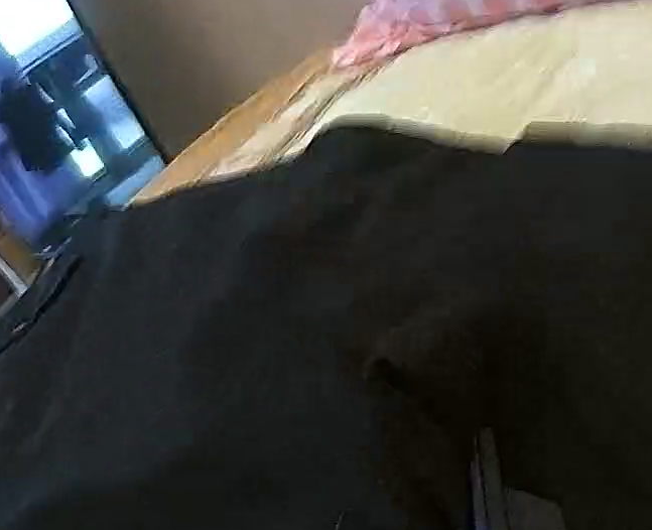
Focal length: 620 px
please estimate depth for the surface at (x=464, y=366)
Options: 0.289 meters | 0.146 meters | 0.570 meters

0.146 meters

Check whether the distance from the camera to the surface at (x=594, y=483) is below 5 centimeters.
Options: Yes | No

No

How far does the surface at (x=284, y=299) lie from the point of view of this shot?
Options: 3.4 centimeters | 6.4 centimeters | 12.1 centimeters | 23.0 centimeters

23.0 centimeters

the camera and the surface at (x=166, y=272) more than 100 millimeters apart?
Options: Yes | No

Yes

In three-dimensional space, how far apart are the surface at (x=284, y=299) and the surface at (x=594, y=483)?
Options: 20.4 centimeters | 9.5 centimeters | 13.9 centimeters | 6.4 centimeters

13.9 centimeters

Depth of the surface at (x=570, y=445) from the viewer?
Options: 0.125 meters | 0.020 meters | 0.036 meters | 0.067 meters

0.125 meters

